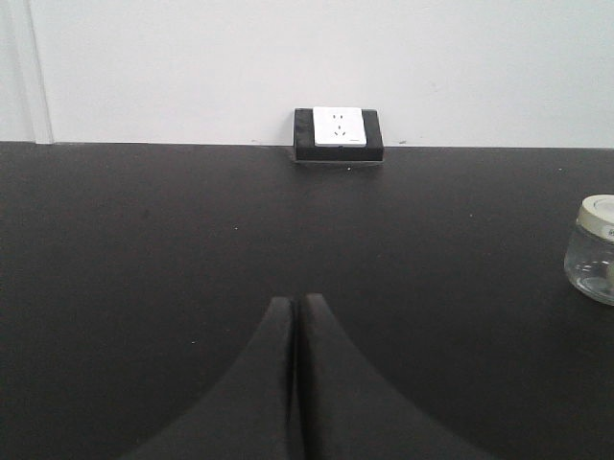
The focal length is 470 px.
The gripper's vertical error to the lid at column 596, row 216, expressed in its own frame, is 0.08 m down.
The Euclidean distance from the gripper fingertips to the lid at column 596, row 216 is 0.38 m.
